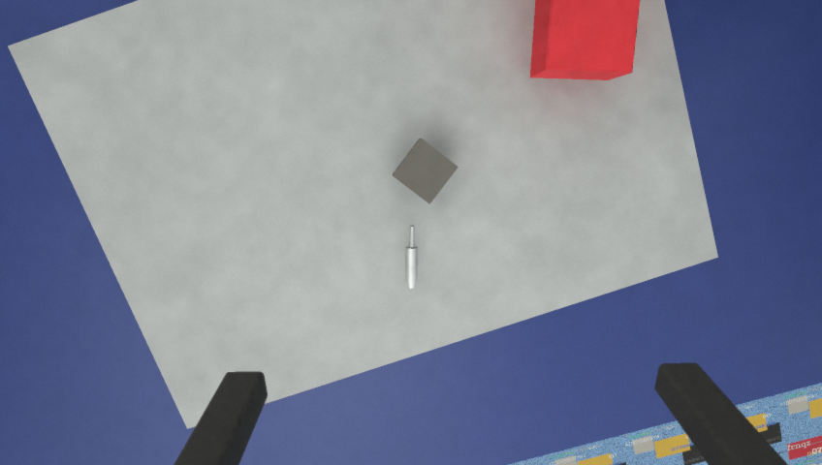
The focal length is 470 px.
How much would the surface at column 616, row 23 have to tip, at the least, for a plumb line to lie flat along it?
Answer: about 90 deg
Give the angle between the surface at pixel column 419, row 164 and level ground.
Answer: about 0 deg
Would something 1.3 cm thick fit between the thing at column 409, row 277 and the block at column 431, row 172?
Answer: yes
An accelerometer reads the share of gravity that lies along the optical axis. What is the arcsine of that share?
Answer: about 79 deg
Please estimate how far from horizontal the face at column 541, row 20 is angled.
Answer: about 90 deg
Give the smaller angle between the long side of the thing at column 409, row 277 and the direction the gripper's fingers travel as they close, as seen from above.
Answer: about 88 deg
